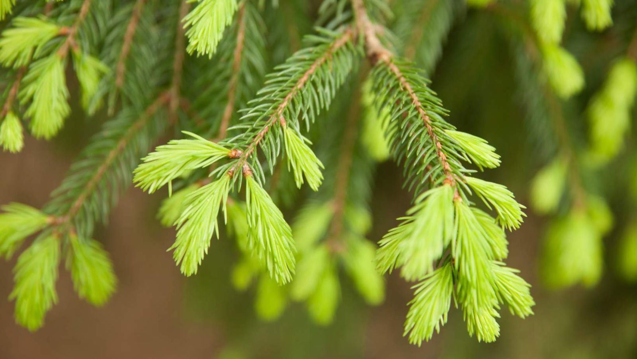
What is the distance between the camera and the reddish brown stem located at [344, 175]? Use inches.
12.8 in
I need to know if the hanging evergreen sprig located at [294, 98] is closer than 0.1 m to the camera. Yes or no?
no
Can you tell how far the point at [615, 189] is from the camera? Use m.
0.407 m
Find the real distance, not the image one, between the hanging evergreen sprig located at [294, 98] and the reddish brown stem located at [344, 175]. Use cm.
11.7 cm
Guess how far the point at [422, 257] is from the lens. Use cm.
17.2 cm
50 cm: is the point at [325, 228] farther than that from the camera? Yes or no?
no
